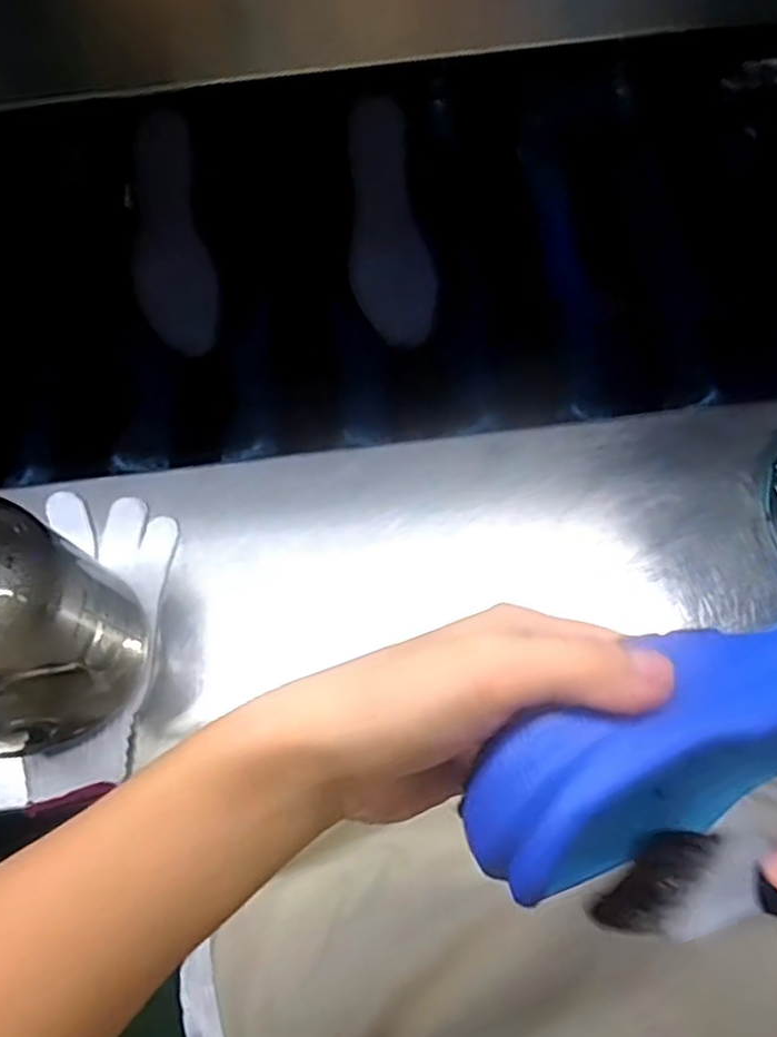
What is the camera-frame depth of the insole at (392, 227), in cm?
65.2
